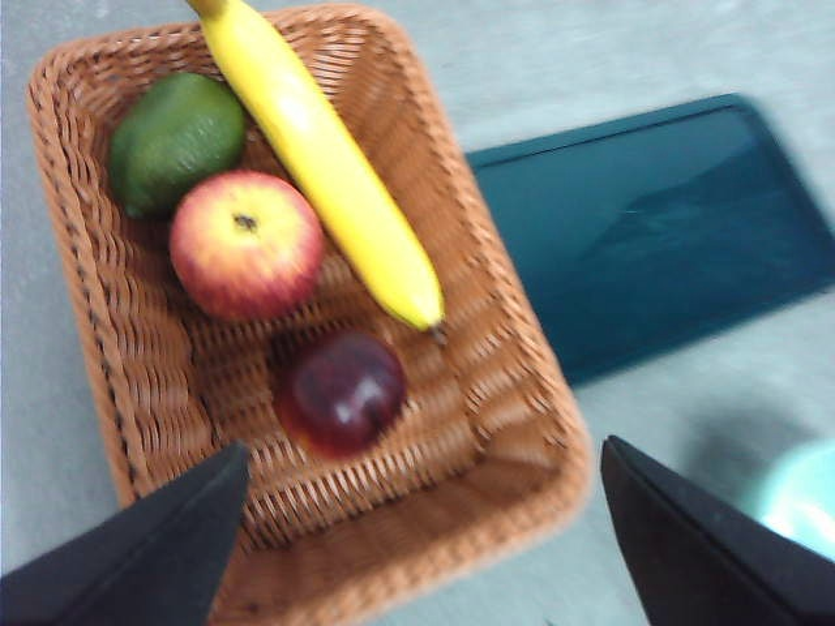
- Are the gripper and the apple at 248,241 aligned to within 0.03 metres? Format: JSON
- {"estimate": false}
